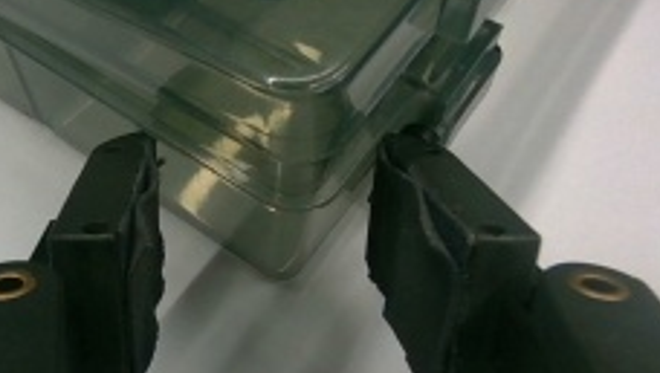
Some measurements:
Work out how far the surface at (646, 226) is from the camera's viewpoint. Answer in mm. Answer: 133 millimeters
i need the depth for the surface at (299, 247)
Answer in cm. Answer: 9.6 centimeters
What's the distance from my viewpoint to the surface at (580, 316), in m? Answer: 0.068 meters
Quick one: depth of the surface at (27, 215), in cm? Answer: 11.8 centimeters
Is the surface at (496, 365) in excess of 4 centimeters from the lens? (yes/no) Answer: yes
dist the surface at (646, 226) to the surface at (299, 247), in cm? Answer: 7.5 centimeters
